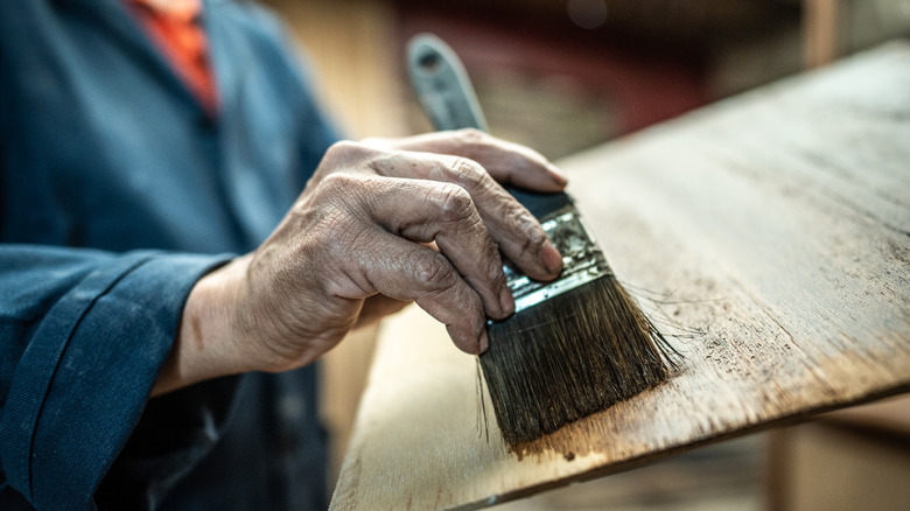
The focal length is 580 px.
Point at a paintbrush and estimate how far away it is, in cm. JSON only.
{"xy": [552, 317], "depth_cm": 24.0}
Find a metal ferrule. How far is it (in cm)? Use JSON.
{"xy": [573, 260], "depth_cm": 24.8}
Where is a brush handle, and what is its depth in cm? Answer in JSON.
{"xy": [459, 104], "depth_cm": 30.2}
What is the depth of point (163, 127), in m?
0.405
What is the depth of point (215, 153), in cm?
43.0
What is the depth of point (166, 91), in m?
0.416
